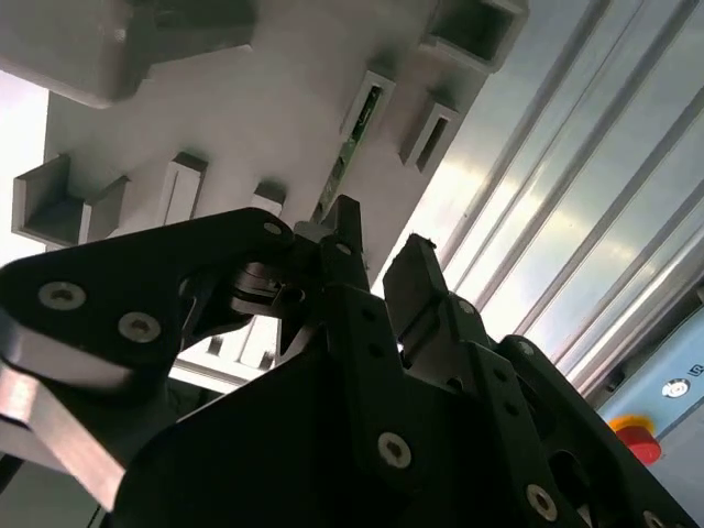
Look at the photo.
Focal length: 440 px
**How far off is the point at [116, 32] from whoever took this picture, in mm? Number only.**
92

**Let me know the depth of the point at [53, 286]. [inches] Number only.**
2.7

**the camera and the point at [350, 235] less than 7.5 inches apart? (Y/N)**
Y

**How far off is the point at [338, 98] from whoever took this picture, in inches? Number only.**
9.0

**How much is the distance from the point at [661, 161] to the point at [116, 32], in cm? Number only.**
27.9

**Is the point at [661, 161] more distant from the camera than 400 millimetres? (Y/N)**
N

